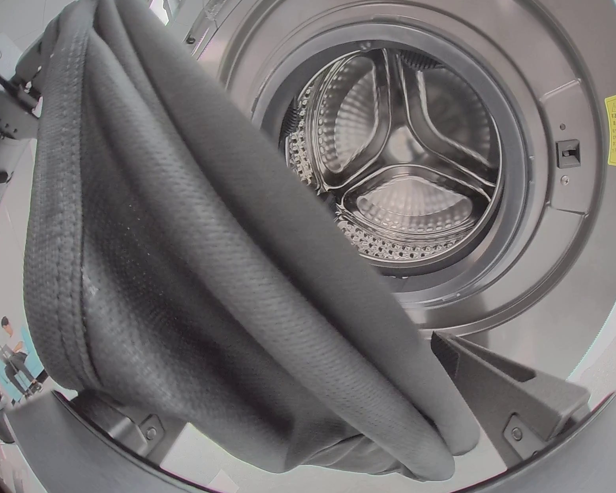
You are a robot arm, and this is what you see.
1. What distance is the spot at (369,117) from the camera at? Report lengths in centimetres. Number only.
39.1
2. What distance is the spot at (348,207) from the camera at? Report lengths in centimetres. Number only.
57.6
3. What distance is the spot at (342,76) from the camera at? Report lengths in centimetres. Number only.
37.6
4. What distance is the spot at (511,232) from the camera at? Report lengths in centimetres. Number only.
12.8
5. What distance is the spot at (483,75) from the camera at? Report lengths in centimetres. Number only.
8.2
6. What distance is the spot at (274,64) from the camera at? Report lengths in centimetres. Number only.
16.5
